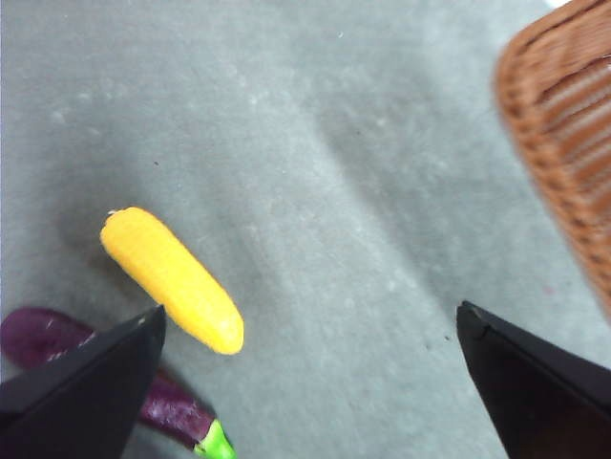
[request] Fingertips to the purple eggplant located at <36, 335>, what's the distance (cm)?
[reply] Straight-line range from the fingertips to the purple eggplant located at <36, 335>: 22.2 cm.
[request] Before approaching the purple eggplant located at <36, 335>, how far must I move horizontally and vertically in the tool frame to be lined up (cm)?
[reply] To center the purple eggplant located at <36, 335> on the tool axis, the gripper moves 17.1 cm left and 8.3 cm down.
